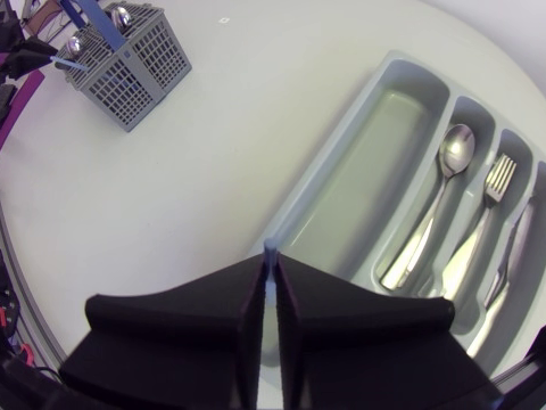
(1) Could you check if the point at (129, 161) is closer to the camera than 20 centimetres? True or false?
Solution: False
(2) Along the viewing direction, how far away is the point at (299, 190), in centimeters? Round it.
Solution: 22 centimetres
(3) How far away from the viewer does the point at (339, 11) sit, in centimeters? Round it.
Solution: 34 centimetres
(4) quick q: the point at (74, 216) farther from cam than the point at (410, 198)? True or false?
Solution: True
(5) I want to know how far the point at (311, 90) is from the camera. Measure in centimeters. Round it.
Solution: 30 centimetres
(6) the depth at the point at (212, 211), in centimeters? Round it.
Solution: 28 centimetres
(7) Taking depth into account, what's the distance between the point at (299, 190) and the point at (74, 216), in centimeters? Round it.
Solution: 34 centimetres
